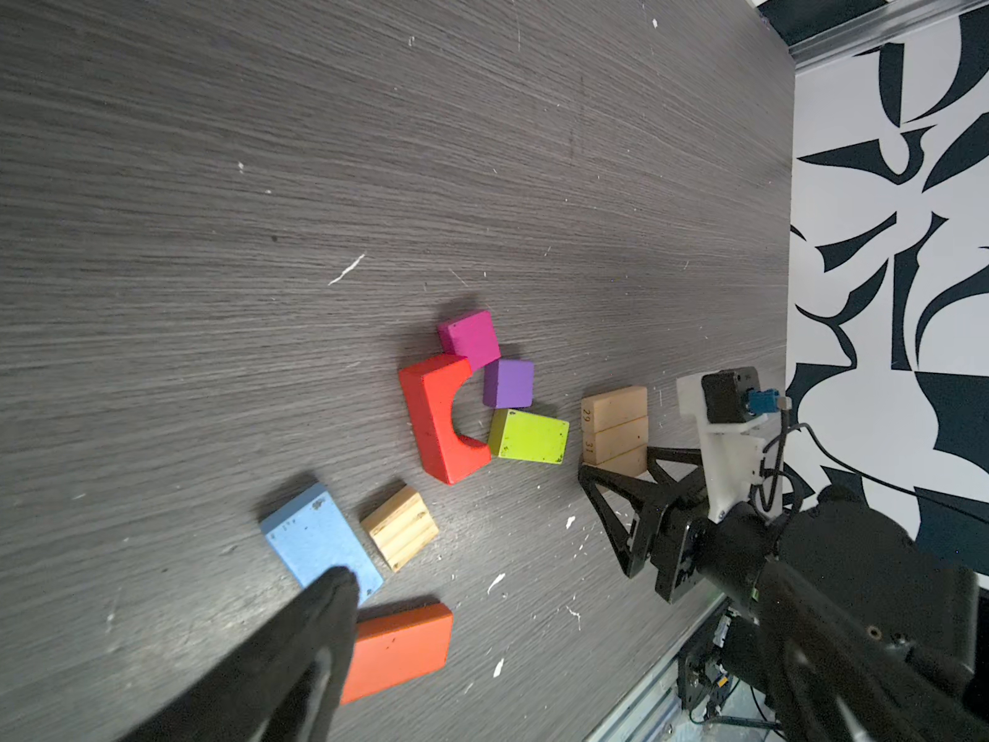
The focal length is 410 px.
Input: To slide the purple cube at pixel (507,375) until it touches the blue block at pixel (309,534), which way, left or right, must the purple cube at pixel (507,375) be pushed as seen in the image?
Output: left
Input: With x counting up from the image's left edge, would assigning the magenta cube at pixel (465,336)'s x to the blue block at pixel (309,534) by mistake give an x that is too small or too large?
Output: too large
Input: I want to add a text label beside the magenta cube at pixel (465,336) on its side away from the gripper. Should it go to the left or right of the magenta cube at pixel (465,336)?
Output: left
